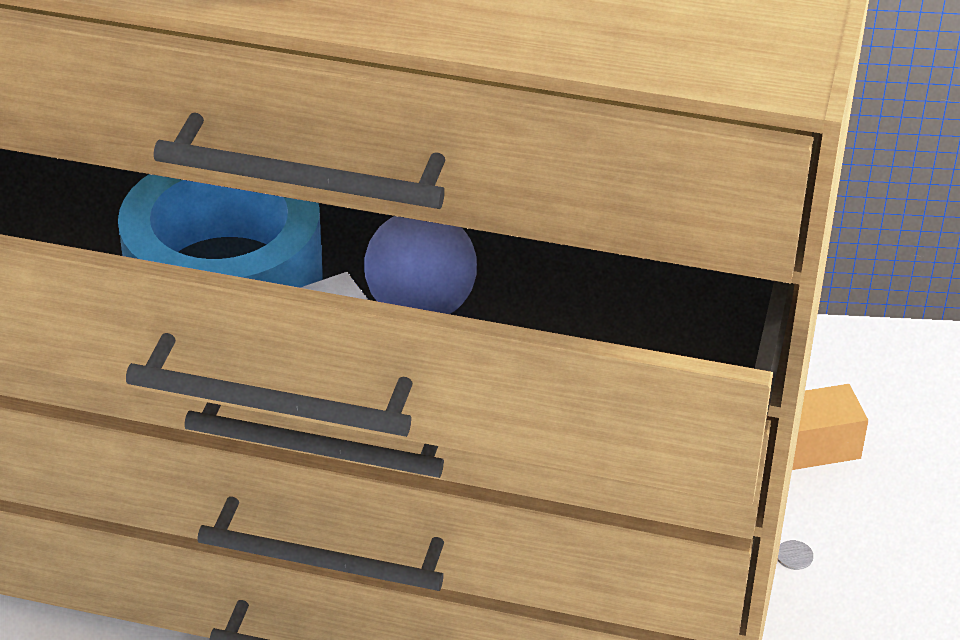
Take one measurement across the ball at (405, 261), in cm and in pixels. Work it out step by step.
True size ≈ 6.1 cm
Endpoints: (365, 254), (475, 274)
Apparent size = √((475 − 365)² + (274 − 254)²) = 112 px
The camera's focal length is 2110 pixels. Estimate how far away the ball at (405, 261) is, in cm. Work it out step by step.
Depth = focal length × true size / apparent size = 2110 × 6.1 / 112 = 114.9 cm
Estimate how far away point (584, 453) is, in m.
1.081
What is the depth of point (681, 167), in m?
1.027
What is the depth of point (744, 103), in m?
1.012
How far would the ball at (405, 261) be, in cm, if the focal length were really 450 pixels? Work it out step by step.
Depth = focal length × true size / apparent size = 450 × 6.1 / 112 = 24.5 cm
